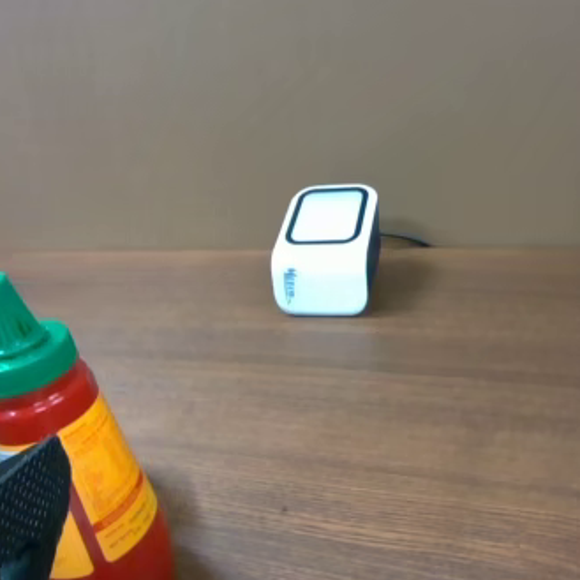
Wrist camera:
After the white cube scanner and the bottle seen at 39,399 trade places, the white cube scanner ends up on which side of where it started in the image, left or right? Left
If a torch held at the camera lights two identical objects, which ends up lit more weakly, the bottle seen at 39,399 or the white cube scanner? The white cube scanner
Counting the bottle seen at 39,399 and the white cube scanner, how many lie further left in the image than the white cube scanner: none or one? One
